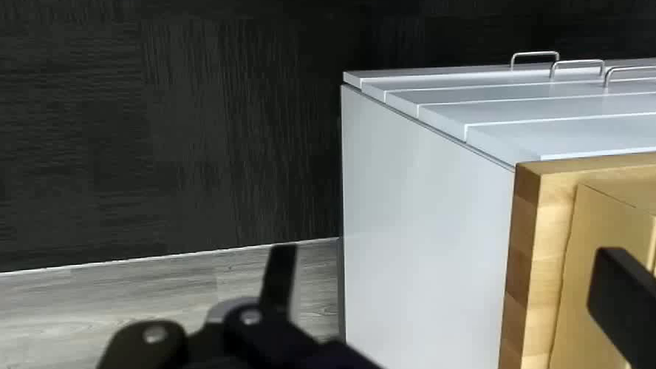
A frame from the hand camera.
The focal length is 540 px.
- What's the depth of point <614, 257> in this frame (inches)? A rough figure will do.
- Relative to the camera, point <614, 257> sits at a depth of 6 inches.
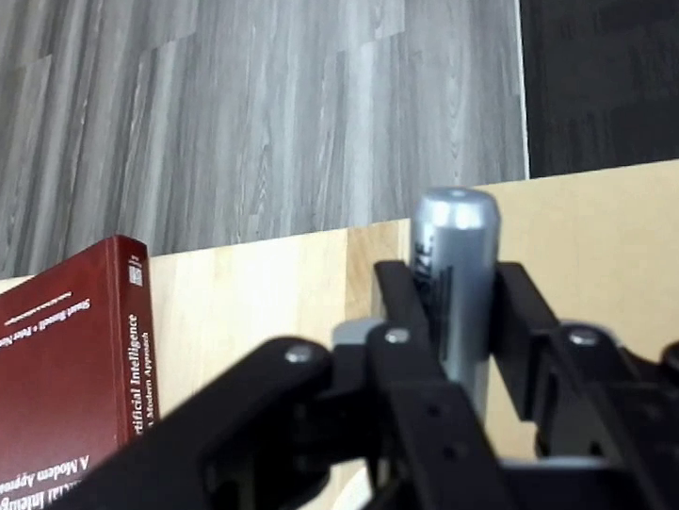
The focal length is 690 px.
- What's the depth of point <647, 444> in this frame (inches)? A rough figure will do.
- Relative to the camera, point <647, 444> sits at a depth of 4 inches.
